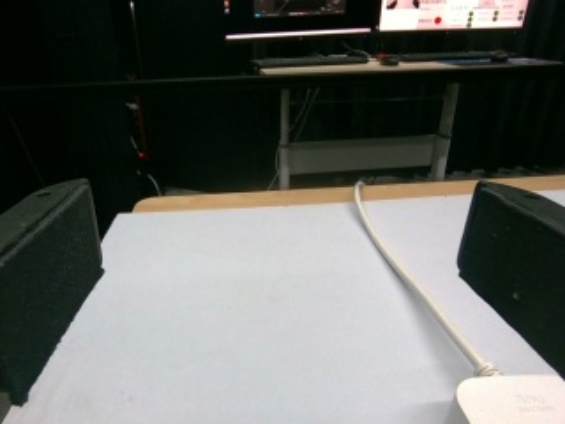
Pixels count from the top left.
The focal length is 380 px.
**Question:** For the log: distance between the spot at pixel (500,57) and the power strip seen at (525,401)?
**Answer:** 168.0 centimeters

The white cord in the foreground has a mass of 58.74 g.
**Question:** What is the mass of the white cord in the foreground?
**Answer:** The white cord has a mass of 58.74 g.

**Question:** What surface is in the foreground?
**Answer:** A white tabletop

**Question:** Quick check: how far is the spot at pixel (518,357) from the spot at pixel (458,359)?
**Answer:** 3.9 centimeters

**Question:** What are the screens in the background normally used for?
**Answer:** They are used for displaying images and information from a computer.

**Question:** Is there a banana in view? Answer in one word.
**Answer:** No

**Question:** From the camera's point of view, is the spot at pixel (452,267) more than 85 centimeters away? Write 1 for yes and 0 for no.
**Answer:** 0

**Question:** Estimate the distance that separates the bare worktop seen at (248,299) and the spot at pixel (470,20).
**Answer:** 183.1 centimeters

